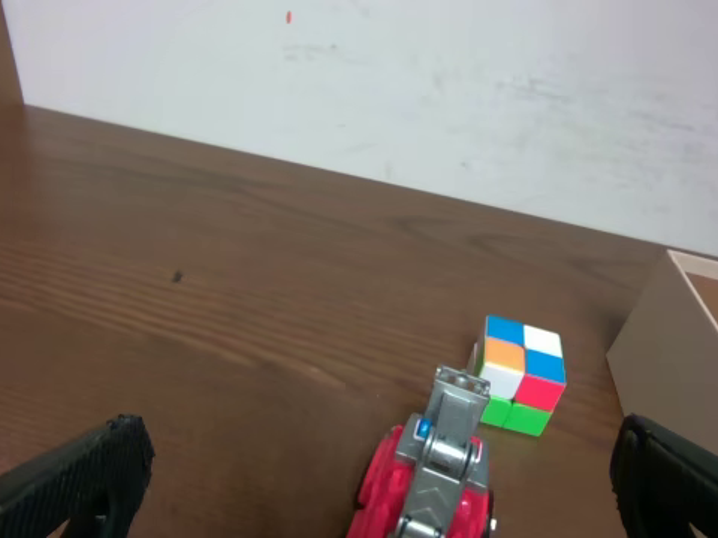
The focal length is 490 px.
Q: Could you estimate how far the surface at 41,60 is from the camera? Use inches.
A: approximately 24.2 in
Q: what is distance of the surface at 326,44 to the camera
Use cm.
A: approximately 54.0 cm
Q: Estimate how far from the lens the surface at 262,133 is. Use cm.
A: approximately 61.2 cm
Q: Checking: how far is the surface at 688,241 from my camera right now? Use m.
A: approximately 0.582 m
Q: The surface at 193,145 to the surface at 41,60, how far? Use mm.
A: approximately 215 mm
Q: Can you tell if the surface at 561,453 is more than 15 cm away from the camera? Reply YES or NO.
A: YES
